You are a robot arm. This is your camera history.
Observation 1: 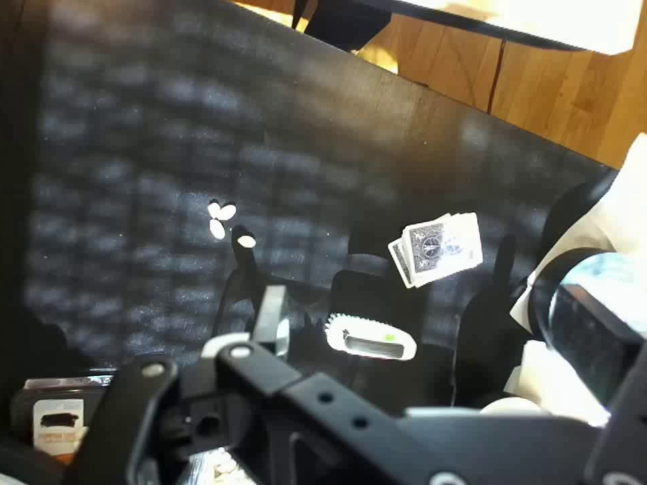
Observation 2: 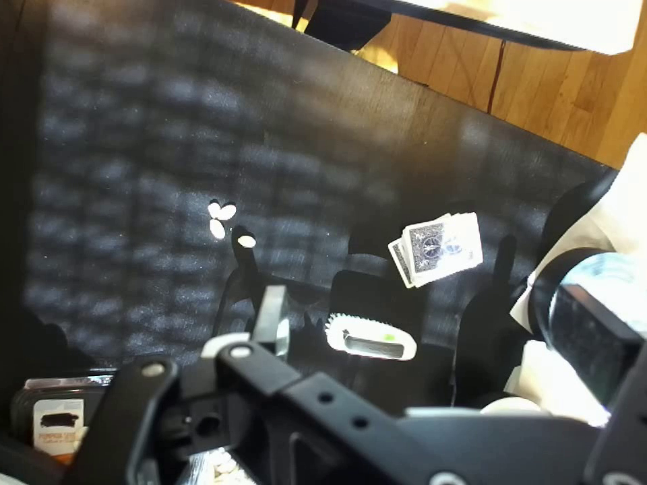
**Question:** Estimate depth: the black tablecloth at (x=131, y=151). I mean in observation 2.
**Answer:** 53.8 cm

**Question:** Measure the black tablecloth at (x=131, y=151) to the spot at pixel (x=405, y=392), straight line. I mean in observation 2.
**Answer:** 43.8 cm

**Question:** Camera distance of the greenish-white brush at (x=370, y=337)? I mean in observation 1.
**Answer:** 56.7 cm

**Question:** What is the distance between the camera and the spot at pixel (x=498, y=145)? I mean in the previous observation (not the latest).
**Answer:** 60.6 cm

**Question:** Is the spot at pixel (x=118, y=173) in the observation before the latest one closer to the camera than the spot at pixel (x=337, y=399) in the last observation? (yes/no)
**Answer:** no

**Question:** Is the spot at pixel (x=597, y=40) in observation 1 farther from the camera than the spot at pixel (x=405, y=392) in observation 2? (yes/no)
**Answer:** no

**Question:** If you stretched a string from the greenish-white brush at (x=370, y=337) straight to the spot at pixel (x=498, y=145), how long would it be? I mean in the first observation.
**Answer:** 28.3 cm

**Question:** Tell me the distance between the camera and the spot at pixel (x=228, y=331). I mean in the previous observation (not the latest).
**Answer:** 58.4 cm

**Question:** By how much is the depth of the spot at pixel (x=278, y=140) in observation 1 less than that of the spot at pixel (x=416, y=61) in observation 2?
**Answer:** 78.4 cm

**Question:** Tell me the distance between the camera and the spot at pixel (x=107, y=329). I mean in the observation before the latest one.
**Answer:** 56.1 cm

